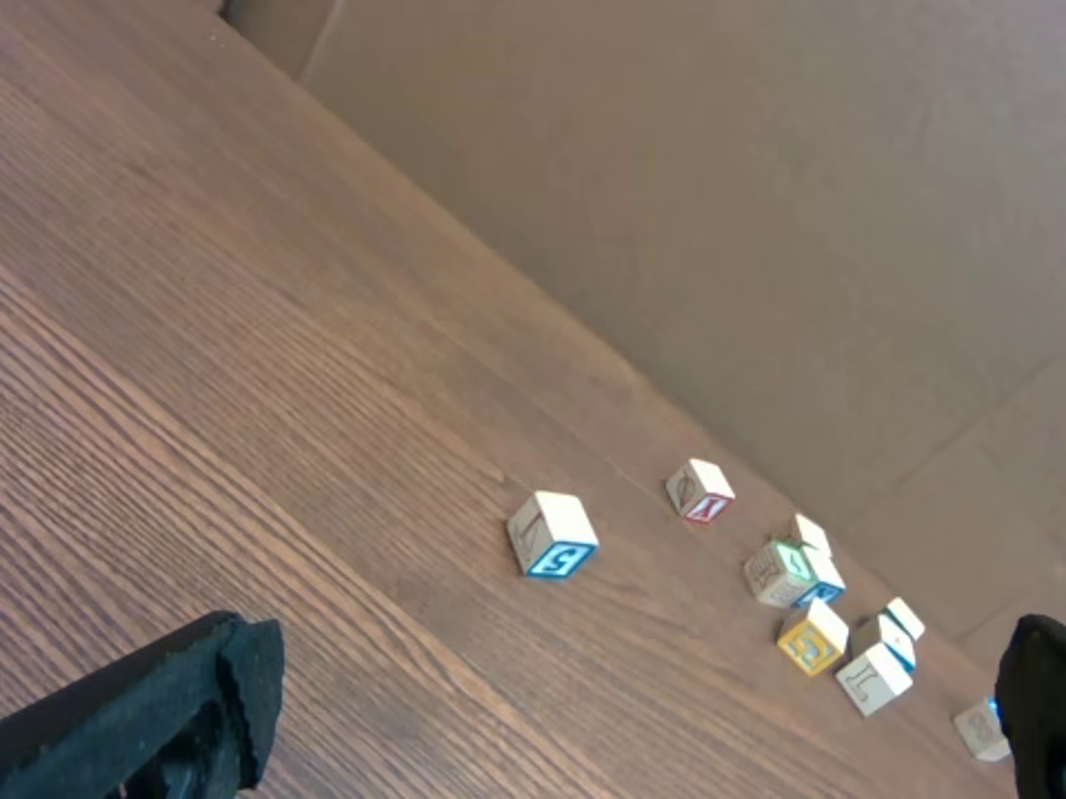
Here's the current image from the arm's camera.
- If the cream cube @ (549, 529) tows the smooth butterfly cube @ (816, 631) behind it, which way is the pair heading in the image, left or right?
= left
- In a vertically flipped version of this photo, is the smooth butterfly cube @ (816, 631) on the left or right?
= right
